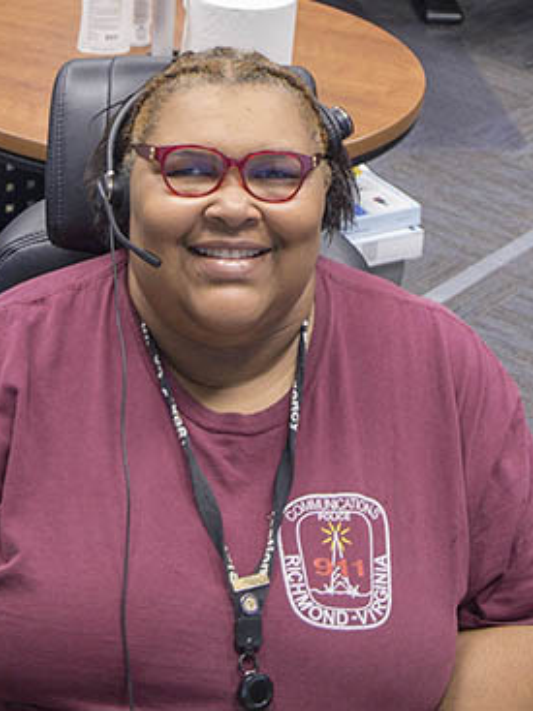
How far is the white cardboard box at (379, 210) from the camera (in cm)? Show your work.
Edge pixels: (369, 167), (369, 267)
Real span ≈ 17.7 cm
Apparent span = 267 - 167 = 100 px
Focal length ≈ 1420 px
Distance from the camera = focal length · real span / apparent span = 1420 · 17.7 / 100 = 251.3 cm
